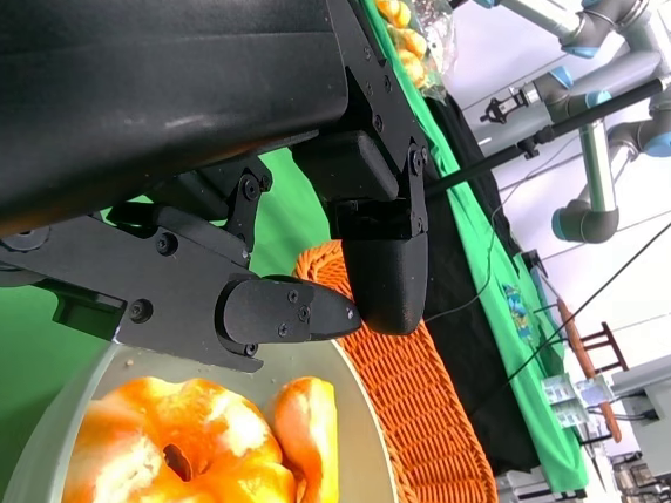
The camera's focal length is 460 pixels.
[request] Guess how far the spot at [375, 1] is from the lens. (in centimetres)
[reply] 99.0 cm
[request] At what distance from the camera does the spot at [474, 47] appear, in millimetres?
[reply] 1794 mm
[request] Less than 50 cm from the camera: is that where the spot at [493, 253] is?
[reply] nope
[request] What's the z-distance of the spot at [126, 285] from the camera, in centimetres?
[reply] 8.2 cm
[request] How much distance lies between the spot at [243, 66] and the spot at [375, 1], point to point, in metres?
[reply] 1.066 m
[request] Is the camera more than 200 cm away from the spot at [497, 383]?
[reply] nope
